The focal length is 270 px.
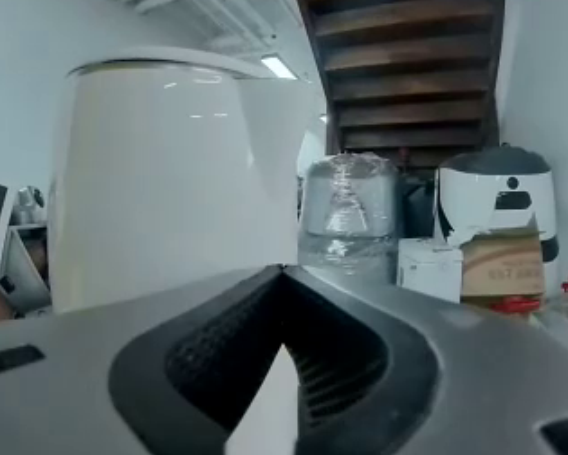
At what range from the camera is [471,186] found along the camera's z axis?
1119mm

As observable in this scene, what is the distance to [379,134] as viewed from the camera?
2.27 metres

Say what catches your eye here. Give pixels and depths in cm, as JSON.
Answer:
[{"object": "wrapped bottle", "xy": [350, 206], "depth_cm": 141.1}]

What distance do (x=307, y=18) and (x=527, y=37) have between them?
1.42 meters

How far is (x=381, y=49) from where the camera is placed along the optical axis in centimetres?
154.4

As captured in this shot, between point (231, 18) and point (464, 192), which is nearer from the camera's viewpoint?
point (464, 192)

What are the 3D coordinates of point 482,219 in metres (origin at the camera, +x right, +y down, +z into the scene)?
(0.878, 0.012, 1.088)

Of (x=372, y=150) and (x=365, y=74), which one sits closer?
(x=365, y=74)

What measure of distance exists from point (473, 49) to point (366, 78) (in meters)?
0.81

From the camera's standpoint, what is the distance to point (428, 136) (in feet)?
6.91

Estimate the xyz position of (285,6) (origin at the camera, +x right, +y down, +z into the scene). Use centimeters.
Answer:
(1.8, -177.1, 172.6)

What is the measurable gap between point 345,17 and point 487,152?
1.22m

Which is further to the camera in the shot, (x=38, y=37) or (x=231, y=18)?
(x=231, y=18)

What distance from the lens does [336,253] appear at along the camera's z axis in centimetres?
147.0

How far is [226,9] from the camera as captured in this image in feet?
5.63

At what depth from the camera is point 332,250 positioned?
1480 millimetres

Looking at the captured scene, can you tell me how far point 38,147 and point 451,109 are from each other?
9.856 ft

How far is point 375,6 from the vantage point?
129.6 centimetres
